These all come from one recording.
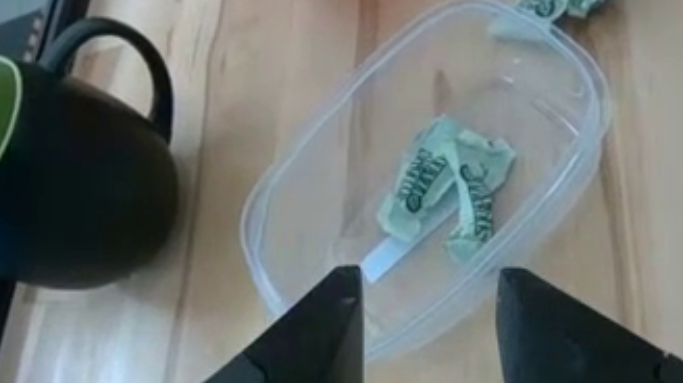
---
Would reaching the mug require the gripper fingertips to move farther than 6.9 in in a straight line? yes
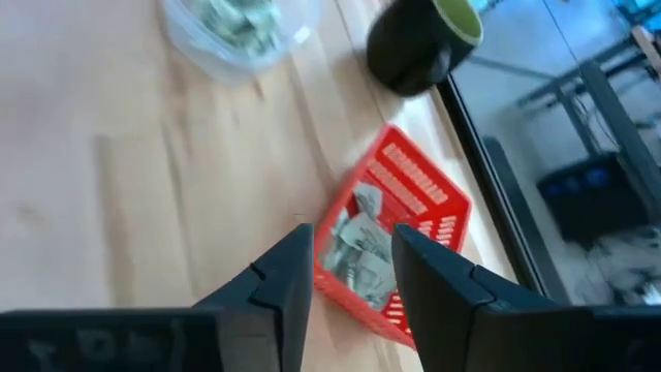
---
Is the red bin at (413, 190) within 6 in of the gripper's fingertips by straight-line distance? no
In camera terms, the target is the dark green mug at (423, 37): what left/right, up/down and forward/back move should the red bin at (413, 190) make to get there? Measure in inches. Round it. right by 0 in, up by 6 in and forward by 0 in
